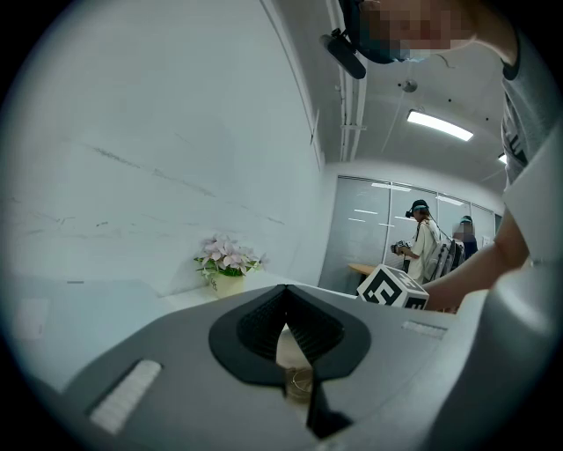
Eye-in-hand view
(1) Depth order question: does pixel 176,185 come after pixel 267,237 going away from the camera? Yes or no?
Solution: no
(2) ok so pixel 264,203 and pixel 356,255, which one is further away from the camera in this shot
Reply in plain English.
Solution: For pixel 264,203 versus pixel 356,255, the deeper object is pixel 356,255.
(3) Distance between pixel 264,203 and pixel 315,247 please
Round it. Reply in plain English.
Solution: Pixel 264,203 and pixel 315,247 sit about 185 centimeters from each other.
